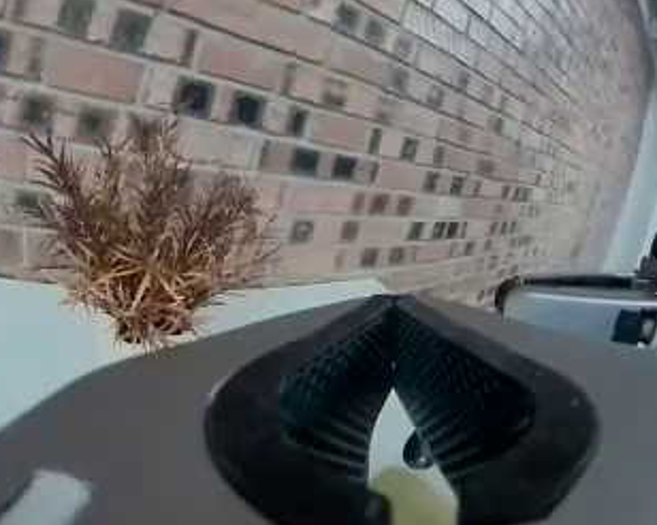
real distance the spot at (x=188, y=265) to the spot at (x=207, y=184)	0.23 metres
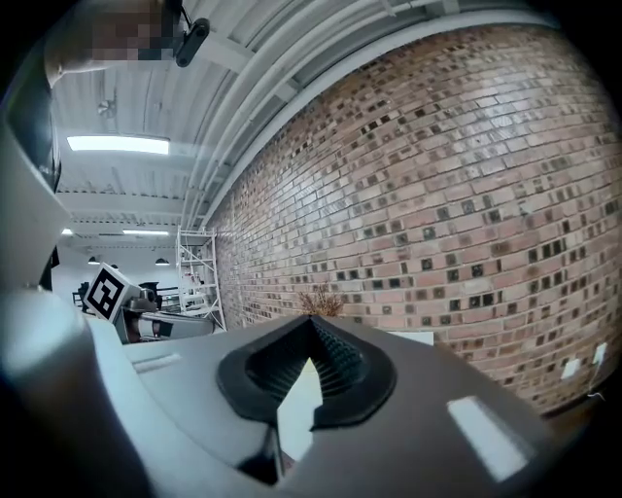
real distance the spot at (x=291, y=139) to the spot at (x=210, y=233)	2.16 metres
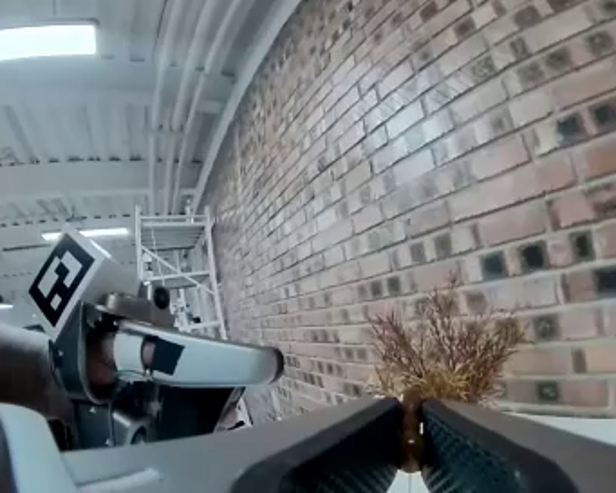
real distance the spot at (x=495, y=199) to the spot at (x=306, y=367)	0.97 metres
